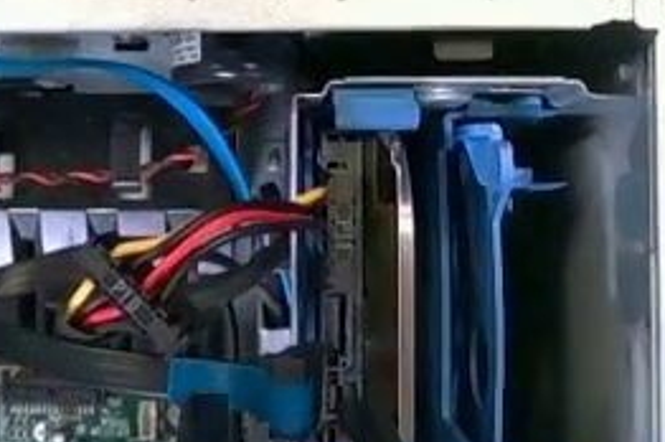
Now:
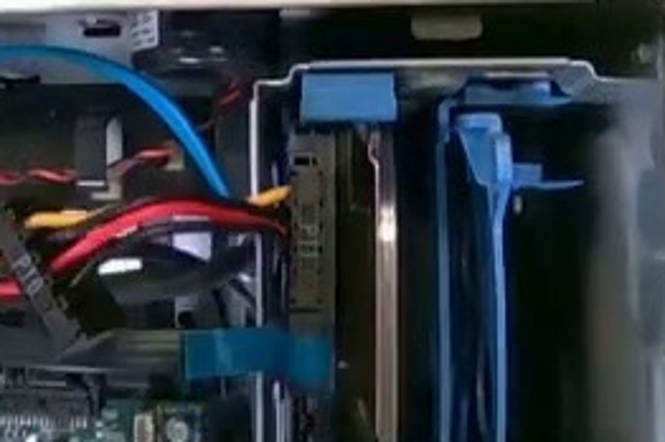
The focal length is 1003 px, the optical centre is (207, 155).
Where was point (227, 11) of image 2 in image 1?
[268, 33]
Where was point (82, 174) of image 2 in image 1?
[118, 175]
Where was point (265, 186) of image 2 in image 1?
[301, 187]
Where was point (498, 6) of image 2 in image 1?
[509, 33]
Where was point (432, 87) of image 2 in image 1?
[441, 101]
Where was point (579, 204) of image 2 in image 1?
[562, 202]
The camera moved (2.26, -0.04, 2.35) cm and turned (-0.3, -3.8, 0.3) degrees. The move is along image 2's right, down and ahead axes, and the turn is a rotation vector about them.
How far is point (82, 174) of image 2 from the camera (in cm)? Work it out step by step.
Match in image 1: (118, 175)
Lens distortion: small
Corrected for the turn = (118, 175) rotated by (0.3, 3.8, -0.3) degrees = (185, 170)
Shift in x = 185 − 82 = 103 px
Pixels from centre = 185 − 207 = -22 px
Depth = (focal length × move right − pixels from centre × move ahead) ÷ shift = (1003 × 2.26 − (-22) × 2.35) ÷ 103 = (2266.78 − (-51.7)) ÷ 103 = 2318.48 ÷ 103 = 22.5 cm
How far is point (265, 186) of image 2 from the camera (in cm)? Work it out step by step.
Match in image 1: (301, 187)
Lens distortion: small
Corrected for the turn = (301, 187) rotated by (0.3, 3.8, -0.3) degrees = (369, 181)
Shift in x = 369 − 265 = 104 px
Pixels from centre = 369 − 207 = 162 px
Depth = (focal length × move right − pixels from centre × move ahead) ÷ shift = (1003 × 2.26 − 162 × 2.35) ÷ 104 = (2266.78 − 380.7) ÷ 104 = 1886.08 ÷ 104 = 18.1 cm
